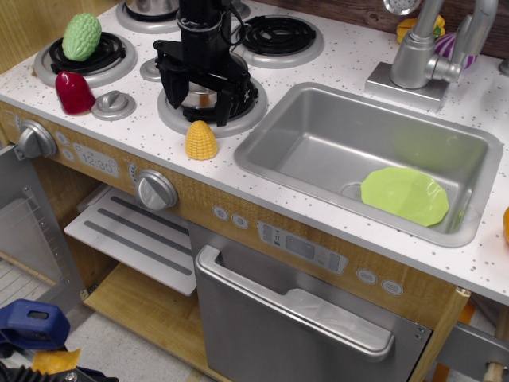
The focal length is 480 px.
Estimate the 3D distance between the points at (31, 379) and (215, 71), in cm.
30.1
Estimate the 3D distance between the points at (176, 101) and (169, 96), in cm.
1.0
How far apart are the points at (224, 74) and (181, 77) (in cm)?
5.6
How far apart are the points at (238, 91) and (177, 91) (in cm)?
7.5
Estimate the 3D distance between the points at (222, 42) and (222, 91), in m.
0.046
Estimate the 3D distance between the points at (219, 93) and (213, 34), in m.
0.062
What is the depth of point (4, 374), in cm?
28.5
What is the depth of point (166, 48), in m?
0.475
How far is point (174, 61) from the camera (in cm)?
48.3
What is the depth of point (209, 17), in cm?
41.1
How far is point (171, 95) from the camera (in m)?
0.506
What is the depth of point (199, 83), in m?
0.486
